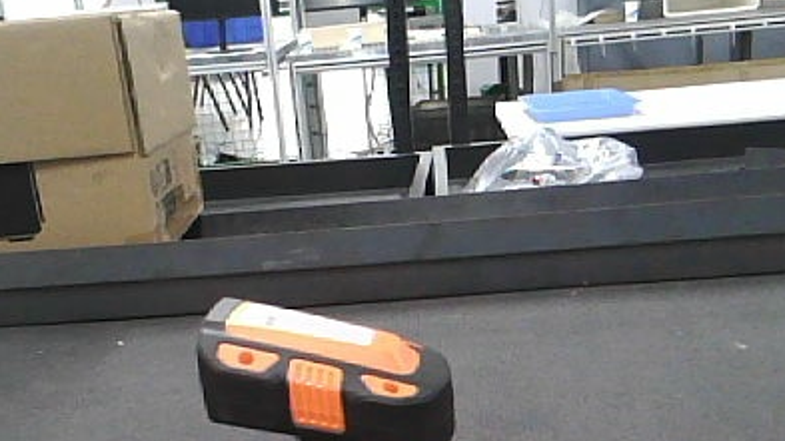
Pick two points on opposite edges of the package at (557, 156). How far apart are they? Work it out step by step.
Real size ≈ 26.1 cm
Endpoints: (484, 162), (633, 150)
Apparent size = sqrt((633 - 484)^2 + (162 - 150)^2) = 149 px
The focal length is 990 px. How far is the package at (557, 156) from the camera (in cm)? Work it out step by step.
Depth = focal length * real size / apparent size = 990 * 26.1 / 149 = 173.4 cm
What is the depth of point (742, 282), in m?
0.947
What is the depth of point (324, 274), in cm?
99.1
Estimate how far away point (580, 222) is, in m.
0.958
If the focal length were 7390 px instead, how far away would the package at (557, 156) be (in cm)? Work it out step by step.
Depth = focal length * real size / apparent size = 7390 * 26.1 / 149 = 1294.5 cm
